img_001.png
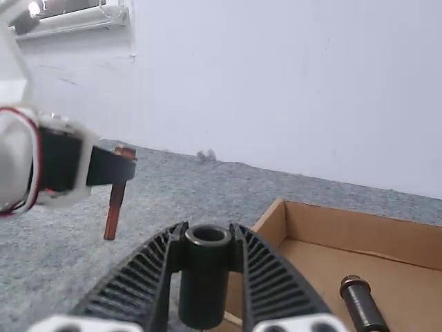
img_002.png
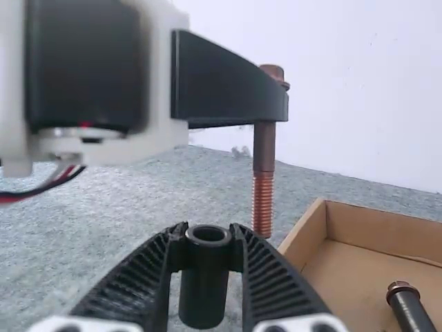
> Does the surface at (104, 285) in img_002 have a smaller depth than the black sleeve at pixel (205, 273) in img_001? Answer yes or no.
yes
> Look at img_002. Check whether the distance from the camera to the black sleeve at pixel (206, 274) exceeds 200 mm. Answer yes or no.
no
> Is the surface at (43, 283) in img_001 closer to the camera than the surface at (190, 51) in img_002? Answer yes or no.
no
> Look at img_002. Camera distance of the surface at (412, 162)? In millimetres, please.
381
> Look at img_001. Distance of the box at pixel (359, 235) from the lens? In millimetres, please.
261
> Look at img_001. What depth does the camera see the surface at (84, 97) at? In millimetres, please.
698
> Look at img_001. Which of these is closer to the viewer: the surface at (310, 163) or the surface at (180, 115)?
surface at (310, 163)
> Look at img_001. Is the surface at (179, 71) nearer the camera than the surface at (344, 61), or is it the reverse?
surface at (344, 61)
